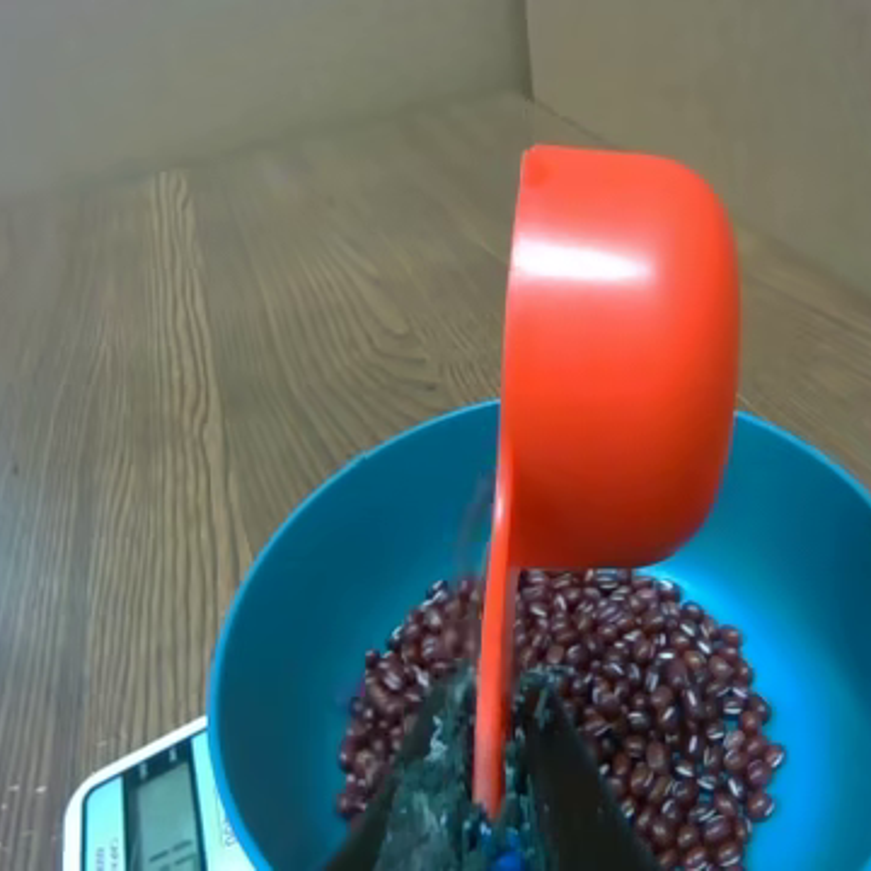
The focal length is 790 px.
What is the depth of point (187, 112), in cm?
82.4
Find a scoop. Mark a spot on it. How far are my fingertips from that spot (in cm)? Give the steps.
Where the fingertips would meet: at (512, 720), depth ≈ 9.5 cm
Scoop: at (620, 364), depth ≈ 8.8 cm
Ahead = object depth - fingertip depth = 8.8 - 9.5 = -0.7 cm
Right of the fingertips ≈ 1.2 cm
Down from the fingertips ≈ -4.2 cm
Straight-line distance = sqrt(ahead^2 + right^2 + down^2) = sqrt((-0.7)^2 + 1.2^2 + (-4.2)^2) = 4.4 cm
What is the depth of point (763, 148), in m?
0.52
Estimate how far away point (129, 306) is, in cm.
58.0
